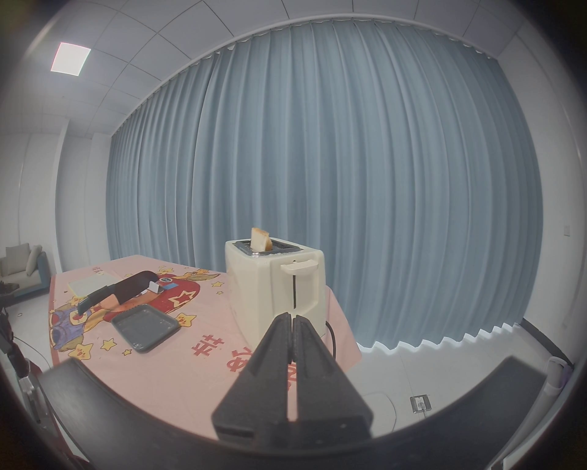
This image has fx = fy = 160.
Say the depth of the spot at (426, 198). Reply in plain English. In camera coordinates, the spot at (426, 198) has a depth of 78.1 cm.
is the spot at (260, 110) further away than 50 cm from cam yep
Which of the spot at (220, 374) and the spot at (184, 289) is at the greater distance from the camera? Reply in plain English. Checking the spot at (220, 374) against the spot at (184, 289), the farther from the camera turns out to be the spot at (184, 289).
